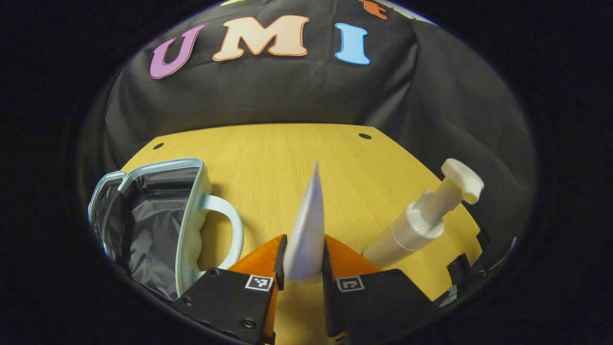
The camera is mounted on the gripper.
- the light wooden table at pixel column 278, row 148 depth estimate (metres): 0.40
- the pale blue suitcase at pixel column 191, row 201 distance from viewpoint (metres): 0.15
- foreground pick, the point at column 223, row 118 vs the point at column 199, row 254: point at column 199, row 254
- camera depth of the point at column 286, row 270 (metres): 0.09
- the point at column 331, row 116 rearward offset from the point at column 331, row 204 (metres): 0.34
